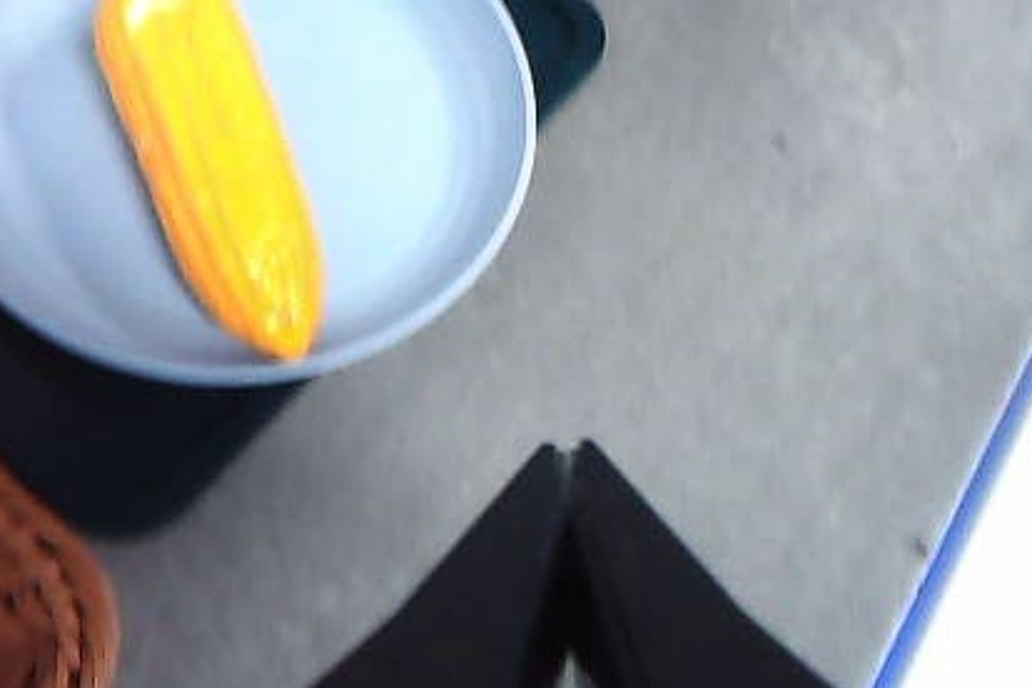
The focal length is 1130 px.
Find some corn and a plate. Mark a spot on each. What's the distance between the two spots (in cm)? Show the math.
Corn: pixel (178, 56), depth ≈ 37.8 cm
Plate: pixel (387, 38), depth ≈ 44.4 cm
Difference across the image ≈ 6.1 cm
Depth difference = 44.4 - 37.8 = 6.6 cm
Total distance = sqrt(difference across the image^2 + depth difference^2) = sqrt(6.1^2 + 6.6^2) = 9.0 cm
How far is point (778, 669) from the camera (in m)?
0.078
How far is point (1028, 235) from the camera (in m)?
0.489
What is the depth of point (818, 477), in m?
0.413
